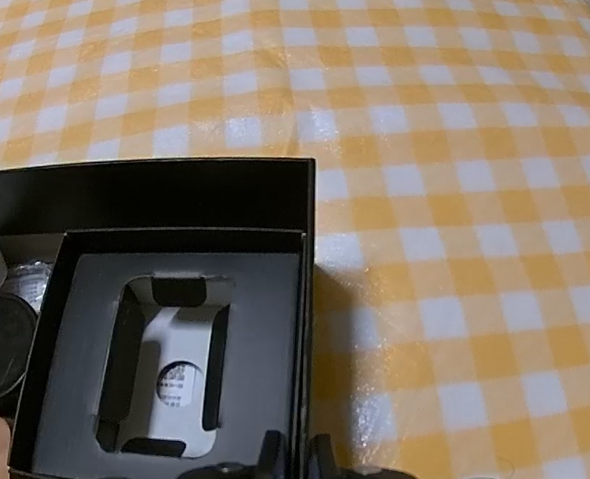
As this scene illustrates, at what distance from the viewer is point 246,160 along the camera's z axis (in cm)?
18.6

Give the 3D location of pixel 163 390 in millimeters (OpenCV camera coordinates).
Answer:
(-51, 57, 195)

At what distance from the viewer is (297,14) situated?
334 millimetres

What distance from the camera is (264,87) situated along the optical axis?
299 millimetres

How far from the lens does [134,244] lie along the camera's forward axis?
0.675 ft

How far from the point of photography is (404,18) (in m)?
0.333

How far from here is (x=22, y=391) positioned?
0.556 ft

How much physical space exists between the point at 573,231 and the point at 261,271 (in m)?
0.163

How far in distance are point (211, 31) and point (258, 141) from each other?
105 mm

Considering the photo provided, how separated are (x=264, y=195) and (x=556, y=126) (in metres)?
0.193

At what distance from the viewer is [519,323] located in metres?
0.221

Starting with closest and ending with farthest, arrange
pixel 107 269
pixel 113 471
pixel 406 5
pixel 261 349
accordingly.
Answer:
pixel 113 471
pixel 261 349
pixel 107 269
pixel 406 5

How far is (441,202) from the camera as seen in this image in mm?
256

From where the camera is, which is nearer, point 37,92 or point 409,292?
point 409,292

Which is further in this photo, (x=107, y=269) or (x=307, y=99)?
(x=307, y=99)

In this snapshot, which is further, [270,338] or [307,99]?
[307,99]

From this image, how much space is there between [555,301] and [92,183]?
0.208m

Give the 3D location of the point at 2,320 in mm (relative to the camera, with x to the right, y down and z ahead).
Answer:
(-118, 29, 190)

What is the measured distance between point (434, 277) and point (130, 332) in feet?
0.437

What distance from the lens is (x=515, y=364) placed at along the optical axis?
0.689 ft

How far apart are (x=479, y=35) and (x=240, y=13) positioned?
0.159 metres

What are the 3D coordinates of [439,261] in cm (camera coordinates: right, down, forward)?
(6.6, 0.9, 23.8)

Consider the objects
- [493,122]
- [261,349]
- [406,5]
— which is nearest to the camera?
[261,349]
